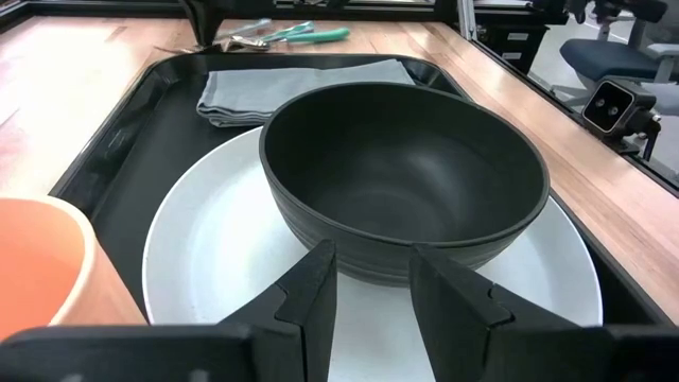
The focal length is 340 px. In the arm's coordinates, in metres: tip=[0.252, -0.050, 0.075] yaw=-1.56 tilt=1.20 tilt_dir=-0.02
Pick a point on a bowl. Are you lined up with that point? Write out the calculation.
Bowl: at (408, 175)
Going straight down, the gripper lands at: (351, 370)
Gap right in the image ≈ 0.041 m
Gap up in the image ≈ 0.123 m
Image right, in the arm's axes = (cos(yaw), sin(yaw)) = (cos(-1.56), sin(-1.56)) = (0.011, -1.000)
Image up, in the arm's axes = (-sin(yaw), cos(yaw)) = (1.000, 0.011)
Move = gap right × image right + gap up × image up = 0.041 × (0.011, -1.000) + 0.123 × (1.000, 0.011) = (0.123, -0.040) m
Target = tip + move = (0.252, -0.050) + (0.123, -0.040) = (0.375, -0.090) m
Distance to move = √(0.123² + (-0.040)²) = 0.129 m
Lined up (within 0.02 m)? 0.129 ≥ 0.02, so no
